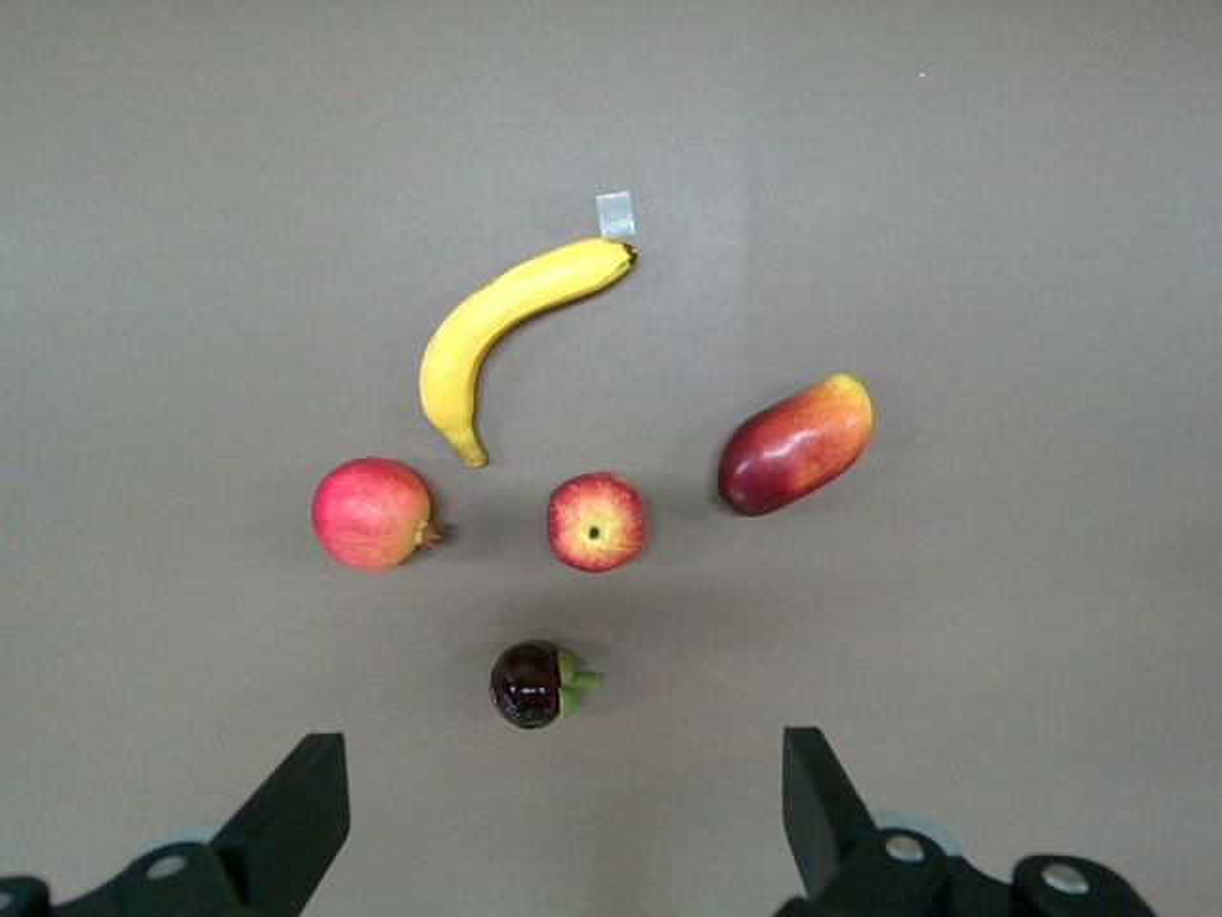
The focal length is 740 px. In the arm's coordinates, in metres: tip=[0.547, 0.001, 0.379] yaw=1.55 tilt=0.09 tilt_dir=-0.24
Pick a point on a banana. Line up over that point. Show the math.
Banana: pixel (569, 272)
Where the gripper would land: (612, 462)
Offset right in the picture: about -0.026 m
Offset up in the picture: about 0.132 m
Picture right, in the arm's axes = (cos(yaw), sin(yaw)) = (cos(1.55), sin(1.55)) = (0.021, 1.000)
Picture up, in the arm's axes = (-sin(yaw), cos(yaw)) = (-1.000, 0.021)
Move = offset right * picture right + offset up * picture up = -0.026 * (0.021, 1.000) + 0.132 * (-1.000, 0.021) = (-0.133, -0.023) m
New position = tip + move = (0.547, 0.001) + (-0.133, -0.023) = (0.414, -0.022) m
Length of the move = sqrt((-0.133)^2 + (-0.023)^2) = 0.135 m
Lined up before moving (within 0.02 m)? 0.135 >= 0.02, so no
